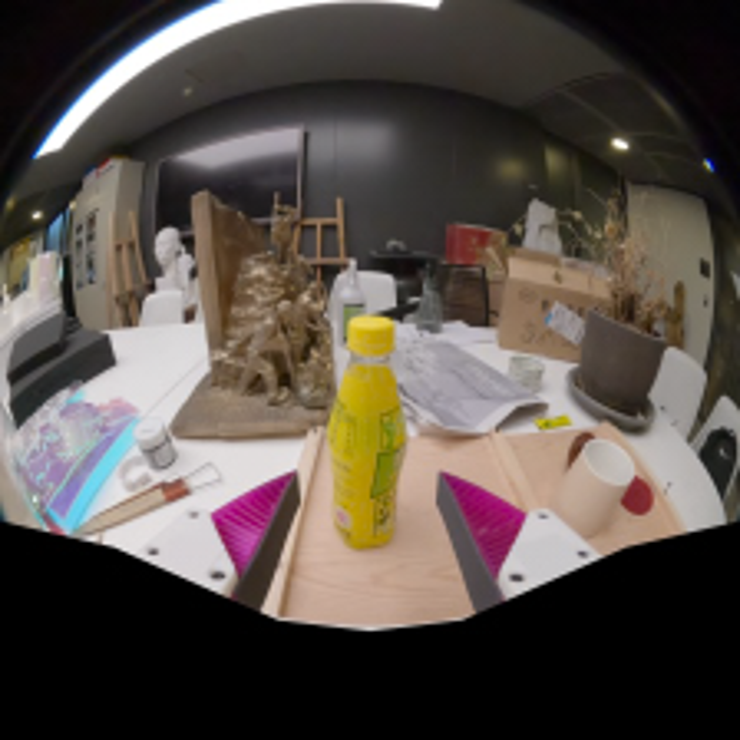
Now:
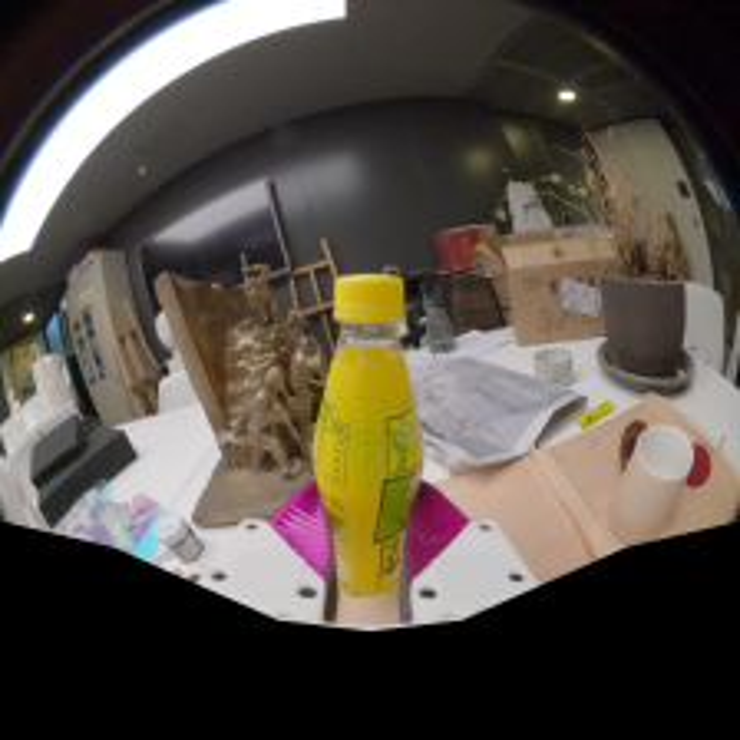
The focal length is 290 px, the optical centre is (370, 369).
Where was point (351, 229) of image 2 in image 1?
[369, 196]
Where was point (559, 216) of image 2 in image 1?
[570, 247]
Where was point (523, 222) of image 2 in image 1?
[534, 240]
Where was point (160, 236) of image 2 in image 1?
[183, 156]
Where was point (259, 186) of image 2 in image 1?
[293, 132]
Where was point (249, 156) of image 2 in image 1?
[293, 103]
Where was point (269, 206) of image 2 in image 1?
[297, 153]
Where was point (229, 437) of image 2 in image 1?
[223, 356]
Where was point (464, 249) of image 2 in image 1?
[470, 246]
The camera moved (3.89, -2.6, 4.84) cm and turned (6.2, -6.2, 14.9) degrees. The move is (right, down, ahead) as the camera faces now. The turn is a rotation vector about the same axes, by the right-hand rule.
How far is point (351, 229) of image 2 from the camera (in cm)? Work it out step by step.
In image 1: (369, 196)
Lens distortion: too large to triangulate
Depth ~ 217.0 cm
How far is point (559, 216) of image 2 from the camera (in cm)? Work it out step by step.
In image 1: (570, 247)
Lens distortion: too large to triangulate
Depth ~ 218.0 cm
